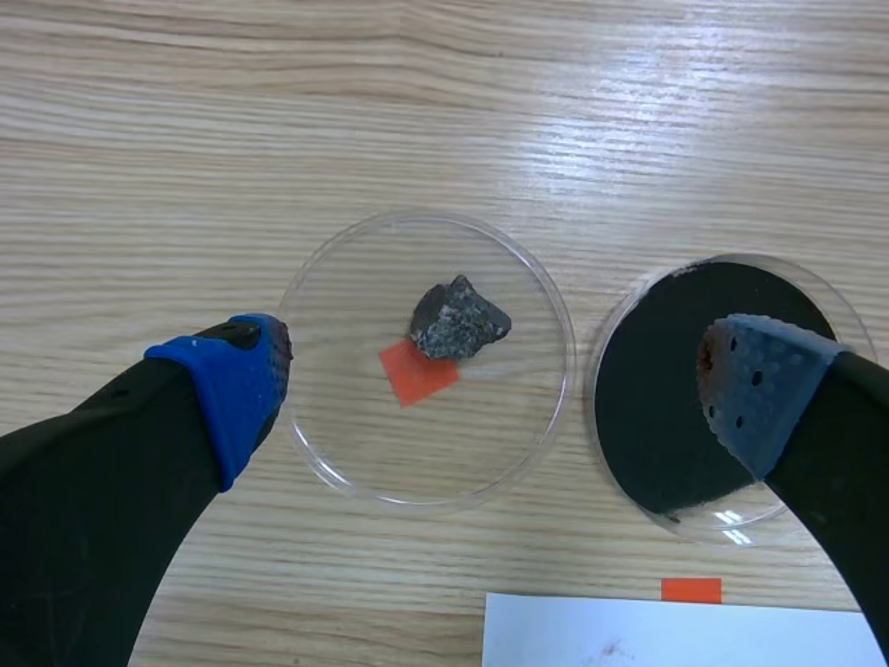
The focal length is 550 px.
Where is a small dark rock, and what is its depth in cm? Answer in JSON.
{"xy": [454, 320], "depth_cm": 16.3}
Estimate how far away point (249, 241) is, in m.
0.18
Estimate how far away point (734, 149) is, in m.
0.18
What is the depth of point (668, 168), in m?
0.18
